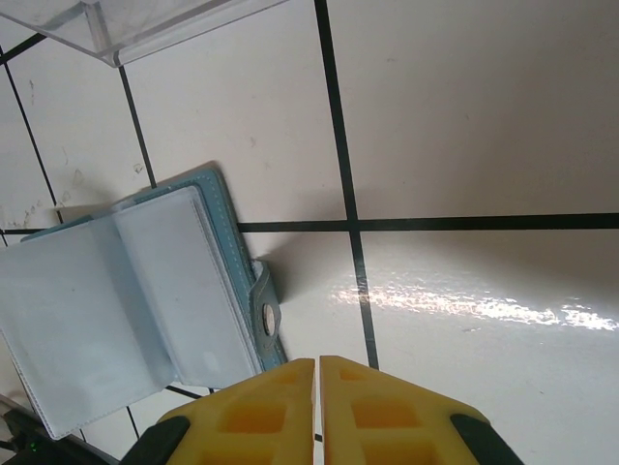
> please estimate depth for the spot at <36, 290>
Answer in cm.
18.4 centimetres
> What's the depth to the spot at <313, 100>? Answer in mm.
121 millimetres
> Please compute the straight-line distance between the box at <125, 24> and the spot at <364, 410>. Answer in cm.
16.6 centimetres
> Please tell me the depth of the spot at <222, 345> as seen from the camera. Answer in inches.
6.7 inches
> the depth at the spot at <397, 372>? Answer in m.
0.138 metres
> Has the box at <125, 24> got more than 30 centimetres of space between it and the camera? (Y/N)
N
